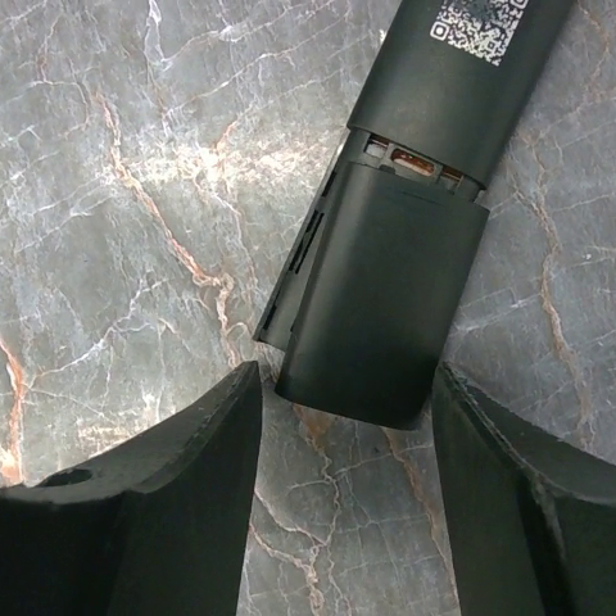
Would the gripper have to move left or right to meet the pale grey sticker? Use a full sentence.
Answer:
The lateral correction needed for the pale grey sticker is to the right.
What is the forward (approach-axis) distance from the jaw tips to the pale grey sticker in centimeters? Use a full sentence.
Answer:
The fingertips would draw even with the pale grey sticker after a forward move of 5.6 cm.
